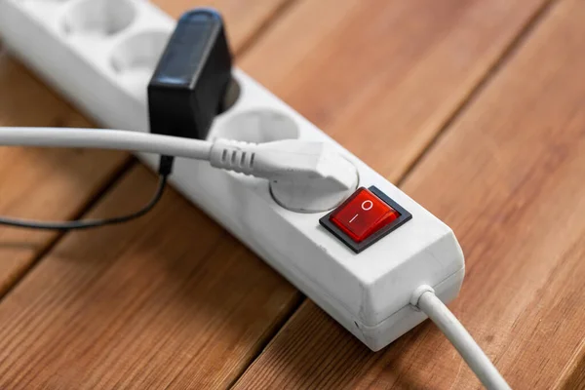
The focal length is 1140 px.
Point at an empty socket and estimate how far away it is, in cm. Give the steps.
Pixel: (256, 127)
Edges: (213, 131), (297, 126)
Size in pixels = √((297 - 213)² + (131 - 126)²) = 84 px
Actual size ≈ 3.8 cm
Depth = focal length × actual size / size in pixels = 1140 × 3.8 / 84 = 51.6 cm
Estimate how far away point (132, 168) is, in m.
0.534
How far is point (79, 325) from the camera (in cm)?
48.4
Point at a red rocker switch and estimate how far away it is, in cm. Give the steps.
Pixel: (365, 218)
Edges: (327, 228), (405, 210)
Size in pixels = √((405 - 327)² + (228 - 210)²) = 80 px
Actual size ≈ 3.2 cm
Depth = focal length × actual size / size in pixels = 1140 × 3.2 / 80 = 45.6 cm
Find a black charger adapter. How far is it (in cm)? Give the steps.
Pixel: (191, 77)
Edges: (175, 136), (210, 9)
Size in pixels = √((210 - 175)² + (136 - 9)²) = 132 px
Actual size ≈ 5.7 cm
Depth = focal length × actual size / size in pixels = 1140 × 5.7 / 132 = 49.2 cm
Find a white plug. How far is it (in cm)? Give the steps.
Pixel: (292, 171)
Edges: (212, 149), (356, 186)
Size in pixels = √((356 - 212)² + (186 - 149)²) = 149 px
Actual size ≈ 6.1 cm
Depth = focal length × actual size / size in pixels = 1140 × 6.1 / 149 = 46.7 cm
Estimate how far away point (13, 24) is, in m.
0.562
